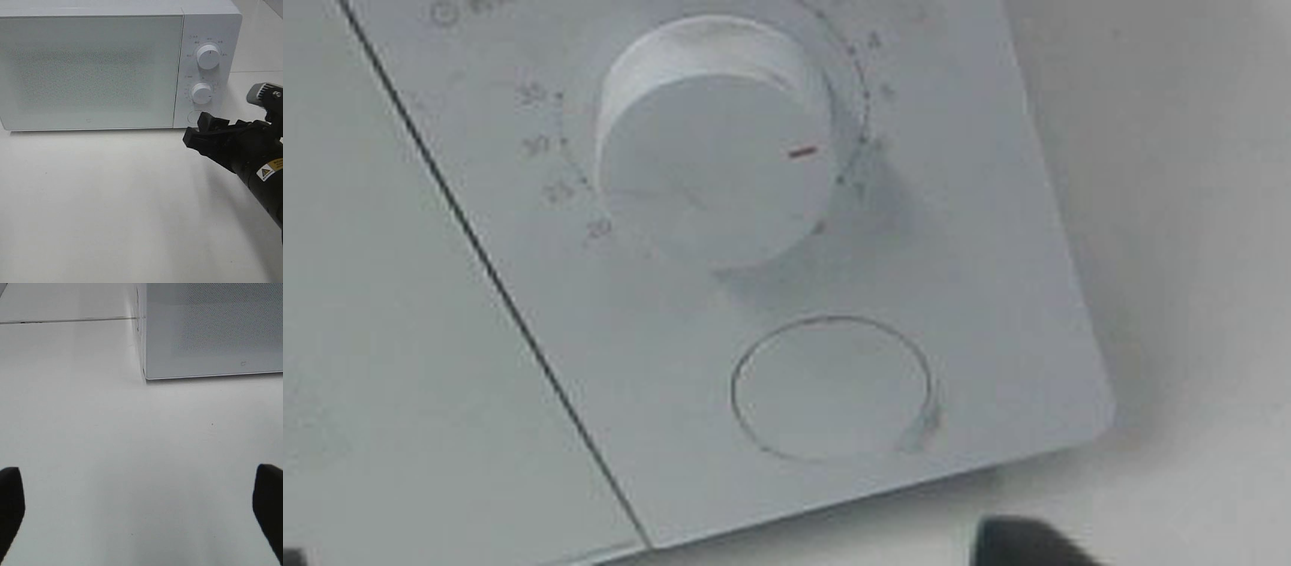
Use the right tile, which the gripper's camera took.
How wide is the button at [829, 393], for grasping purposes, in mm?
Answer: around 35 mm
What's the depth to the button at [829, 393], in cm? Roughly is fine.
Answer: around 27 cm
